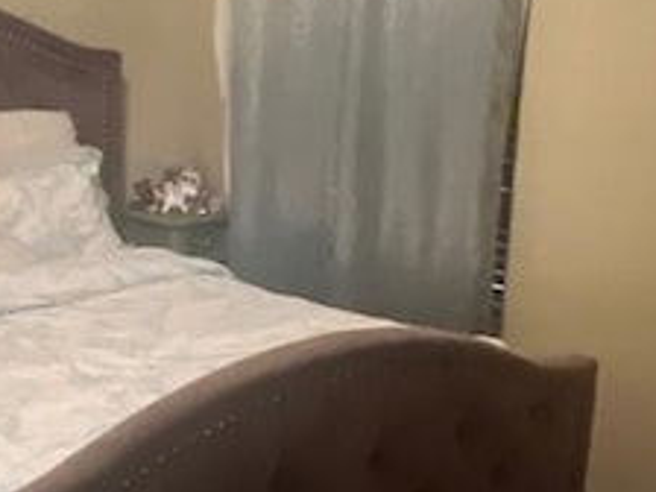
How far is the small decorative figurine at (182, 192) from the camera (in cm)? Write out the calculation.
Opposite edges: (131, 201), (223, 202)
Physical span ≈ 34.2 cm
Span in the image = √((223 − 131)² + (202 − 201)²) = 92 px
Focal length ≈ 1010 px
Depth = focal length × physical span ÷ span in the image = 1010 × 34.2 ÷ 92 = 375.5 cm
